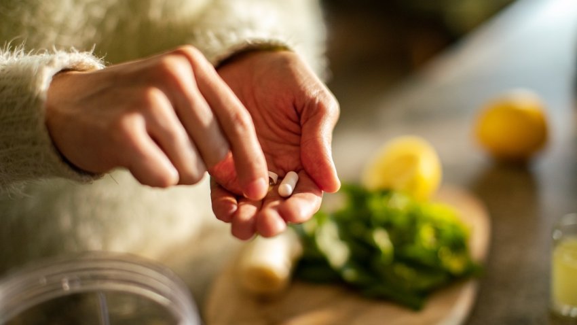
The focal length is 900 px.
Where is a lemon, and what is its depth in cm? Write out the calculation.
Location: (404, 167)
Endpoints: (364, 168), (440, 166)
Size in the image = sqrt((440 - 364)^2 + (168 - 166)^2) = 76 px
Real size ≈ 7.0 cm
Depth = focal length * real size / size in the image = 900 * 7.0 / 76 = 82.9 cm
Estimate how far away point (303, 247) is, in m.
0.739
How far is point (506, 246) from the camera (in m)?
0.776
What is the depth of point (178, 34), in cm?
68.8
